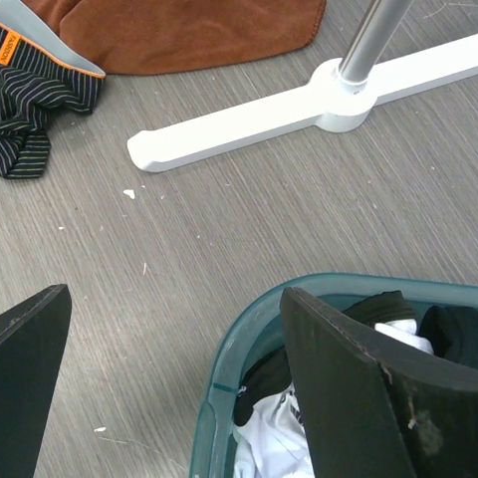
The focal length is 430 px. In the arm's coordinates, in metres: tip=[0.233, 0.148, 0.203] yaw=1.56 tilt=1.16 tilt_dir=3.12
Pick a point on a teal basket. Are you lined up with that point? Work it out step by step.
Teal basket: at (232, 349)
Spot straight below the gripper: (167, 337)
Offset right in the picture ≈ 0.037 m
Offset up in the picture ≈ -0.013 m
Picture right, in the arm's axes = (cos(yaw), sin(yaw)) = (cos(1.56), sin(1.56)) = (0.011, 1.000)
Picture up, in the arm's axes = (-sin(yaw), cos(yaw)) = (-1.000, 0.011)
Move = offset right × picture right + offset up × picture up = 0.037 × (0.011, 1.000) + (-0.013) × (-1.000, 0.011) = (0.013, 0.037) m
Goal = tip + move = (0.233, 0.148) + (0.013, 0.037) = (0.246, 0.185) m
Distance to move = √(0.013² + 0.037²) = 0.039 m
Lined up (within 0.02 m)? 0.039 ≥ 0.02, so no
